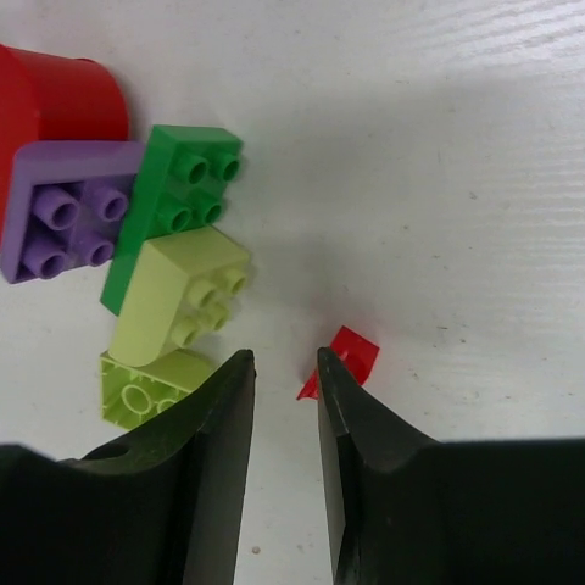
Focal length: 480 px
(1) Is the purple brick seen at (x=71, y=188) located at the right of the gripper, in this picture? Format: JSON
Solution: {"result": false}
(2) What is the lateral distance, with direction, from the gripper tips to the lime yellow-green brick seen at (x=190, y=273)? Measure in centimetres. Format: JSON Use signs: + is right.
Solution: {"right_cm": -2.7}
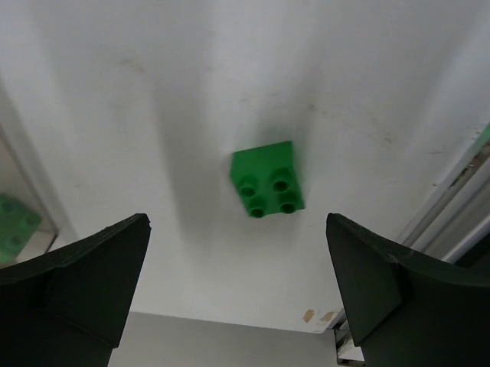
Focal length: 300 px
(3) Is the lime two-stud brick seen at (x=262, y=172) located at the right of the gripper, in this picture? Format: JSON
Solution: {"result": true}
